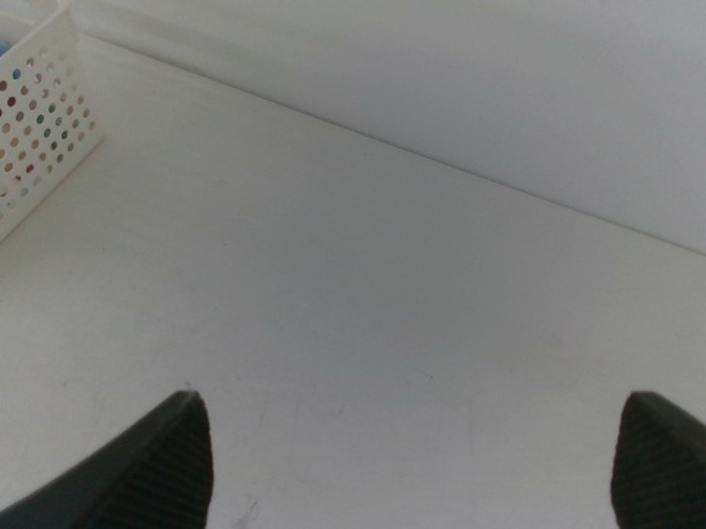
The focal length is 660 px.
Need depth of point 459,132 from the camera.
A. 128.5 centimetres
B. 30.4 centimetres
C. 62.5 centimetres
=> C. 62.5 centimetres
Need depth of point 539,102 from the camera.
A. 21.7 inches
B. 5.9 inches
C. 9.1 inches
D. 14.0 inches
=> A. 21.7 inches
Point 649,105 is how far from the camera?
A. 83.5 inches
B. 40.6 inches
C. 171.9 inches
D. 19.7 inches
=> D. 19.7 inches
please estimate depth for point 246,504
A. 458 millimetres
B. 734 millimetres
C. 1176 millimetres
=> A. 458 millimetres
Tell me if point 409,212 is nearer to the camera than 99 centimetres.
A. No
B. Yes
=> B. Yes
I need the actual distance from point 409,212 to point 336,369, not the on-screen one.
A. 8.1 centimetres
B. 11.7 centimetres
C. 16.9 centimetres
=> C. 16.9 centimetres
